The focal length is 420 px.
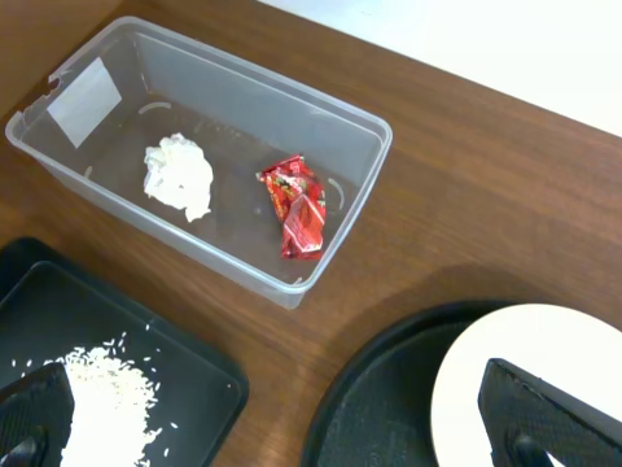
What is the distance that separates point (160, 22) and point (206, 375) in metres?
0.482

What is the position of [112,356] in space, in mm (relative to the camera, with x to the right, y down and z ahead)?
(-182, 112, 370)

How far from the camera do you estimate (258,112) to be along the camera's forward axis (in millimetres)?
452

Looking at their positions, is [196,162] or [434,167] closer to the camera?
[196,162]

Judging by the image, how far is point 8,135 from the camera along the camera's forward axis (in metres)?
0.350

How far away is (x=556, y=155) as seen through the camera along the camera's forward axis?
508mm

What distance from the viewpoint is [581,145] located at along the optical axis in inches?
20.32

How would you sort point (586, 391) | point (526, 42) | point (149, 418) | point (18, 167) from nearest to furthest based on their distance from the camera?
point (149, 418) < point (586, 391) < point (18, 167) < point (526, 42)

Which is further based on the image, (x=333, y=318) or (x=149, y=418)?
(x=333, y=318)

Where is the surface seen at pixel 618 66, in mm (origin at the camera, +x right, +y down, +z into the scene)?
(323, -176, 465)

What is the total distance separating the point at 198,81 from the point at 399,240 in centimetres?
27.8

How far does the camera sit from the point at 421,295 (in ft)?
1.388

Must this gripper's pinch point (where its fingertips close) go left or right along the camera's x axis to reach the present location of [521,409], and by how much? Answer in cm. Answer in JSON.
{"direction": "right", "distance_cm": 4.8}

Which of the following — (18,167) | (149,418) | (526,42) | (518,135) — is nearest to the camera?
(149,418)

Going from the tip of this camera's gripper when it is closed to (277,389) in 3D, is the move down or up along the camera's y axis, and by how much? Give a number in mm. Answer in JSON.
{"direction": "down", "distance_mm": 106}

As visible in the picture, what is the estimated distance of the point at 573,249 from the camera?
45.6 centimetres

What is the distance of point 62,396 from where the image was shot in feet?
0.287

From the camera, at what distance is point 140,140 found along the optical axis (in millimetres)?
475

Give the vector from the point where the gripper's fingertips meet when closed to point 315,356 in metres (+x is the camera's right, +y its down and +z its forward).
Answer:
(0.011, 0.079, 0.295)

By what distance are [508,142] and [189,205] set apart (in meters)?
0.376

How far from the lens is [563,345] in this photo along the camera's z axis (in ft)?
1.237

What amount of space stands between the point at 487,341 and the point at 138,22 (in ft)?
1.486

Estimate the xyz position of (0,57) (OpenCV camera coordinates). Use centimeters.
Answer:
(-35.3, -20.0, 45.0)

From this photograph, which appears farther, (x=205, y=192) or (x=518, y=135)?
(x=518, y=135)

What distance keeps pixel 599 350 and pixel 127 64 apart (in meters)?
0.540

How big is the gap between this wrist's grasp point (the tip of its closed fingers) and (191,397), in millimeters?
305
